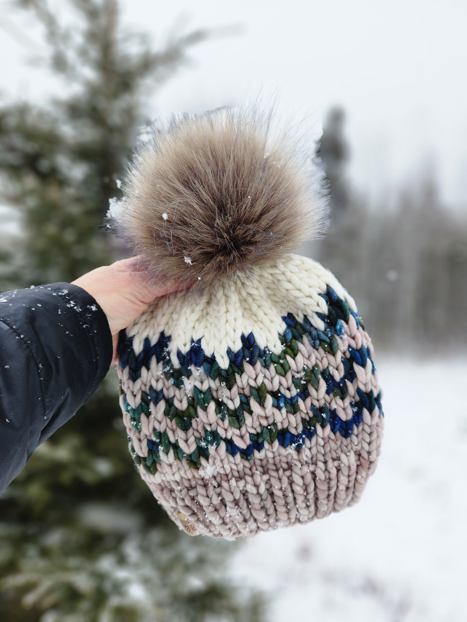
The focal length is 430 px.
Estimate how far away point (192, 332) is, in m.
0.36
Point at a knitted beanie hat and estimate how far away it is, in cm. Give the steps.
Position in the image: (239, 332)
Edge pixels: (208, 114), (271, 528)
Size in pixels = sqrt((271 - 208)^2 + (528 - 114)^2) = 419 px
True size: about 34.5 cm
Depth = focal length * true size / size in pixels = 430 * 34.5 / 419 = 35.4 cm
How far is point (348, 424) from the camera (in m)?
0.36
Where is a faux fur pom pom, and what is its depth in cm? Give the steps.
Position in the image: (218, 196)
Edge pixels: (110, 222), (323, 172)
Size in pixels = sqrt((323 - 110)^2 + (222 - 172)^2) = 219 px
True size: about 17.3 cm
Depth = focal length * true size / size in pixels = 430 * 17.3 / 219 = 34.0 cm
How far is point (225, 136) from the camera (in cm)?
33.3
